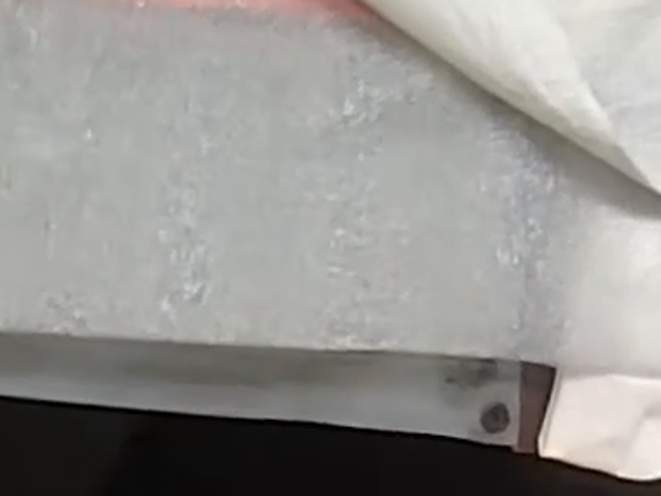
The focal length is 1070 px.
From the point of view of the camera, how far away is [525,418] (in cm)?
27.3

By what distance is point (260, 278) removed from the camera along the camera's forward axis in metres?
0.24

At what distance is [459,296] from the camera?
0.25m

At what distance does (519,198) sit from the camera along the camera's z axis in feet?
0.84

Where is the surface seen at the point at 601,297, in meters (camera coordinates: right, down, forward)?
(0.066, 0.012, 0.261)

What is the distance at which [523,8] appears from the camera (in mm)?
244

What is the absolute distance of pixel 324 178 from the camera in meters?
0.25

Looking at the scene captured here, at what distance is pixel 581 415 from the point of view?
270 mm

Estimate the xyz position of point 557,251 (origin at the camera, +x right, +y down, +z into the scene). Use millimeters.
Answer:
(55, 0, 258)

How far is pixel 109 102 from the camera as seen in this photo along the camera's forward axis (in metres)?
0.25

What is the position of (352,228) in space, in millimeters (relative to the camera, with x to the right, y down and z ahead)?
(6, -5, 246)

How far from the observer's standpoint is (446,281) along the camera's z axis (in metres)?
0.25
